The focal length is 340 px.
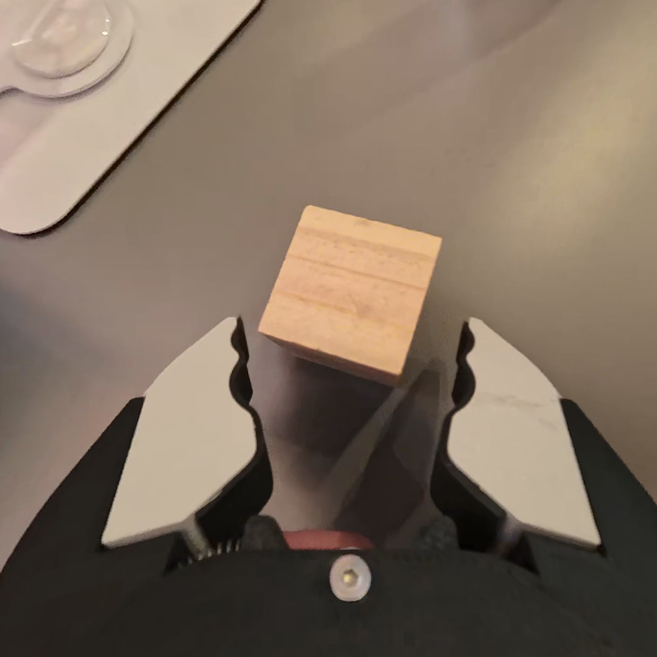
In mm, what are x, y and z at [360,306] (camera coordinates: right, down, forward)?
(11, -7, 113)

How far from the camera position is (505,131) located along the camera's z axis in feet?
0.581

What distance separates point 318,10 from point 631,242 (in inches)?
8.84

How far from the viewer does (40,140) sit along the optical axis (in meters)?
0.220

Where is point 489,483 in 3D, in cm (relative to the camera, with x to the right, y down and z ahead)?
(3.2, 3.1, 6.2)

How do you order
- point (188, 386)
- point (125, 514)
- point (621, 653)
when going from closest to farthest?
point (621, 653) → point (125, 514) → point (188, 386)

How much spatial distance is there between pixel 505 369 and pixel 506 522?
47mm

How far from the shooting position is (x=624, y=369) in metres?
0.138

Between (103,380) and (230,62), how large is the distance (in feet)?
0.654

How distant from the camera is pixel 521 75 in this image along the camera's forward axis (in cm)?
18.4

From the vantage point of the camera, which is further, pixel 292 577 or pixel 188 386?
pixel 188 386

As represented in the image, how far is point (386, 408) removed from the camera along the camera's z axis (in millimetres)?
151

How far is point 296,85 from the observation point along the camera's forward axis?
0.206m

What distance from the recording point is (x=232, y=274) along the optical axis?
181 mm

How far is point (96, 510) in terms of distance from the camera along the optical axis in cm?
6.3

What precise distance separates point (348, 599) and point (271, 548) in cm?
1.5

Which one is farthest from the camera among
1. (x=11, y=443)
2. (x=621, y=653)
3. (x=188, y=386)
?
(x=11, y=443)

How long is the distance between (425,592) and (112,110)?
278 mm

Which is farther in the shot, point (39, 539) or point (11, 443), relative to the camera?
point (11, 443)

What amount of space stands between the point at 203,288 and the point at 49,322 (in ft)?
0.280

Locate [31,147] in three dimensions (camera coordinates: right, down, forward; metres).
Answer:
(-0.174, -0.105, 0.220)

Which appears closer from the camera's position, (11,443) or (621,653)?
(621,653)

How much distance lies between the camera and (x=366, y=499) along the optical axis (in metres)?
0.142
